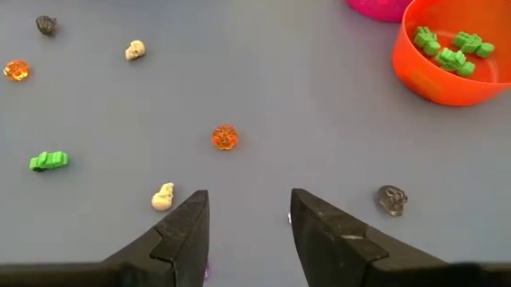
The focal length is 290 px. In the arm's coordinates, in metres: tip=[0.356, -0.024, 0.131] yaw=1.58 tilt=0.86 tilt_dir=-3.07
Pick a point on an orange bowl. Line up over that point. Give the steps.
Orange bowl: pixel (473, 14)
Spot straight below the gripper: (246, 264)
Gap right in the image ~ 0.231 m
Gap up in the image ~ 0.226 m
Image right, in the arm's axes = (cos(yaw), sin(yaw)) = (cos(1.58), sin(1.58)) = (-0.009, 1.000)
Image up, in the arm's axes = (-sin(yaw), cos(yaw)) = (-1.000, -0.009)
Move = gap right * image right + gap up * image up = 0.231 * (-0.009, 1.000) + 0.226 * (-1.000, -0.009) = (-0.228, 0.229) m
New position = tip + move = (0.356, -0.024) + (-0.228, 0.229) = (0.128, 0.205) m
Length of the move = sqrt((-0.228)**2 + 0.229**2) = 0.323 m
Lined up before moving (within 0.02 m)? 0.323 >= 0.02, so no
